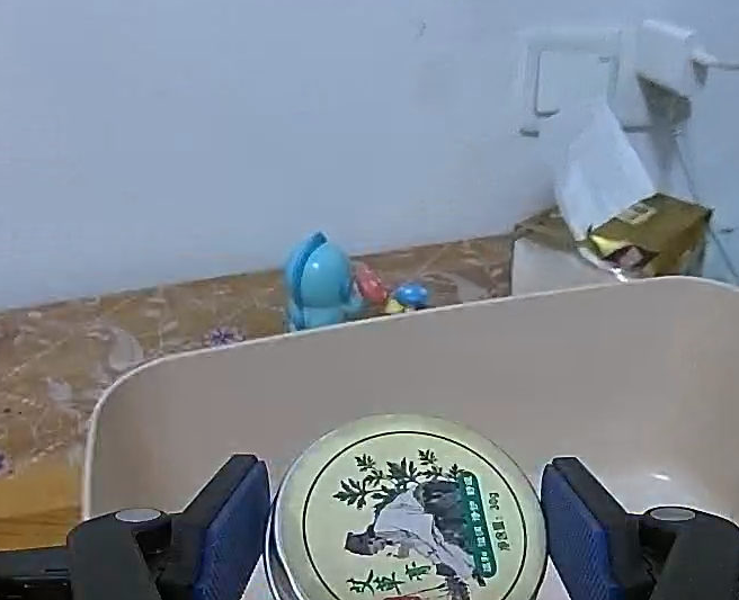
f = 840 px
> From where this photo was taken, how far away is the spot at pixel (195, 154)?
593 millimeters
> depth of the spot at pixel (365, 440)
150 millimeters
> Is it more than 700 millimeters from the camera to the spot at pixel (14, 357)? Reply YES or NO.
NO
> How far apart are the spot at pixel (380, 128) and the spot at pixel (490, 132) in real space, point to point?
95 millimeters
